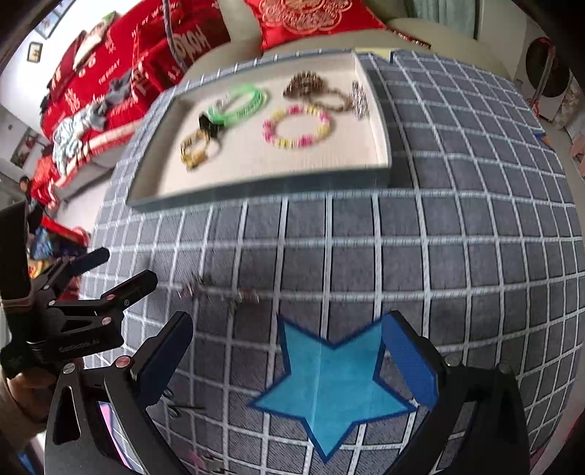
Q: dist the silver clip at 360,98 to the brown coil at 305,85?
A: About 2.7 inches, straight-line.
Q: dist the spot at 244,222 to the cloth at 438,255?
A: About 6.7 inches, straight-line.
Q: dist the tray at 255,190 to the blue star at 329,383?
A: About 6.7 inches, straight-line.
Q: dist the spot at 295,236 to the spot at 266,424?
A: About 6.5 inches, straight-line.
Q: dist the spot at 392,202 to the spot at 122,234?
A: About 13.3 inches, straight-line.
